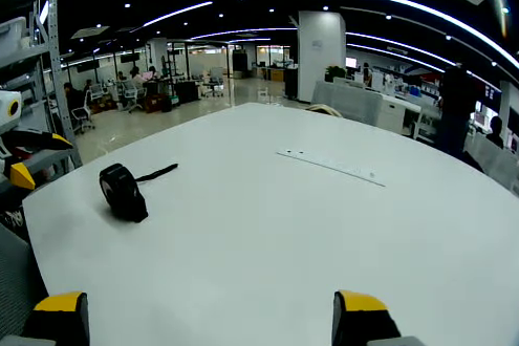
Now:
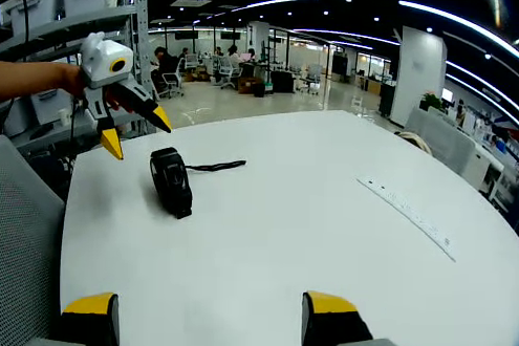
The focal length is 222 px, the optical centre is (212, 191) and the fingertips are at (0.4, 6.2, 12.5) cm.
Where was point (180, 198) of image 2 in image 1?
[135, 204]
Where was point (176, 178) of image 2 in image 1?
[129, 187]
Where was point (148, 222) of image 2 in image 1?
[111, 232]
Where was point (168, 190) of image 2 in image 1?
[121, 201]
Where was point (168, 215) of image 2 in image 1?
[127, 222]
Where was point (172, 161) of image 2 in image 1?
[121, 173]
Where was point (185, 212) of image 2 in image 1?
[142, 215]
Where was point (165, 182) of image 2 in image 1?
[117, 195]
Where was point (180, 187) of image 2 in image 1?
[132, 194]
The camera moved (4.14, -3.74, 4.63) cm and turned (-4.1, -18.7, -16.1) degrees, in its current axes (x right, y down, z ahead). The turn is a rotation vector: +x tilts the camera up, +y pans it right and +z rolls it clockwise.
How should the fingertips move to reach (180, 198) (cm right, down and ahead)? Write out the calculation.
In image 1: (135, 204)
Lens distortion: too large to triangulate
Estimated depth ≈ 32.4 cm
Right of the camera = (x − centre x) × depth / focal length = (180 − 212) × 32.4 / 222 = -4.7 cm
Down from the camera = (y − centre y) × depth / focal length = (198 − 191) × 32.4 / 222 = 1.0 cm
From the fingertips = (right, down, depth) − fingertips = (-4.7, 1.0, 32.4) − (0.4, 6.2, 12.5) = (-5.1, -5.2, 19.9) cm
If I closed now, would that point be between the fingertips? no
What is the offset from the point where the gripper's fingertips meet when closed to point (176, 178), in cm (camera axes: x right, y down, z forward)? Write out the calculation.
In image 1: (129, 187)
Lens distortion: too large to triangulate
Estimated depth ≈ 31.9 cm
Right of the camera = (x − centre x) × depth / focal length = (176 − 212) × 31.9 / 222 = -5.2 cm
Down from the camera = (y − centre y) × depth / focal length = (178 − 191) × 31.9 / 222 = -1.9 cm
From the fingertips = (right, down, depth) − fingertips = (-5.2, -1.9, 31.9) − (0.4, 6.2, 12.5) = (-5.6, -8.1, 19.4) cm
If I closed now, would that point be between the fingertips? no
